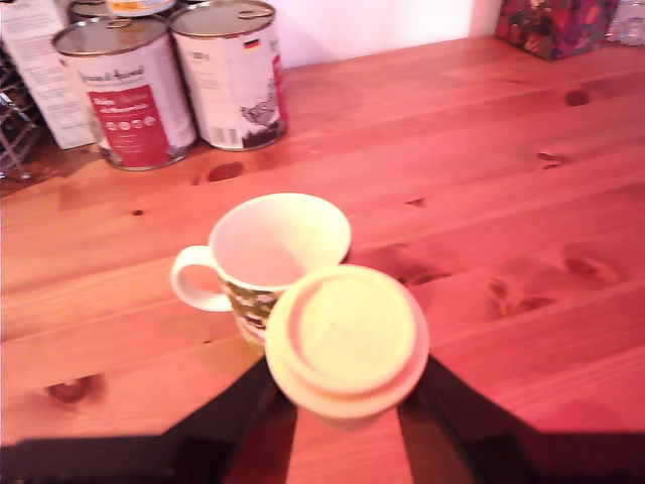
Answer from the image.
Would the cream-beige coffee capsule at pixel column 348, row 338 need a longer hook than the coffee cup at pixel column 303, row 207 to pull it in to the camera?
a: yes b: no
b: no
For an observer opposite the camera and looking at it, does the cream-beige coffee capsule at pixel column 348, row 338 appear to the left of the red label at pixel column 126, row 95?
a: no b: yes
b: yes
To close the gap between the coffee cup at pixel column 303, row 207 and the red label at pixel column 126, row 95 by moving only the coffee cup at pixel column 303, row 207, which way should the arm slide it in the image, left or right?
a: left b: right
a: left
If both were identical tools, which would look smaller to this wrist camera, the coffee cup at pixel column 303, row 207 or the cream-beige coffee capsule at pixel column 348, row 338?
a: the cream-beige coffee capsule b: the coffee cup
b: the coffee cup
